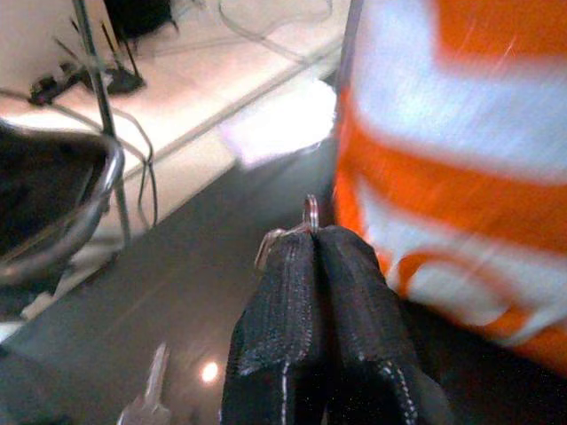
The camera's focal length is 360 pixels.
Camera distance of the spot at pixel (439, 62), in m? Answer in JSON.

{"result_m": 0.121}

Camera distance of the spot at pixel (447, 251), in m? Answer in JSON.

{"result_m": 0.150}

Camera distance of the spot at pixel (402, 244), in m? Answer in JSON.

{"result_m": 0.165}

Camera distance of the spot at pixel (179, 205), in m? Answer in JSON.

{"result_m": 0.237}

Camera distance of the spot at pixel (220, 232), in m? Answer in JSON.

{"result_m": 0.221}

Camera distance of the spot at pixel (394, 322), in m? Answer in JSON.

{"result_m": 0.062}

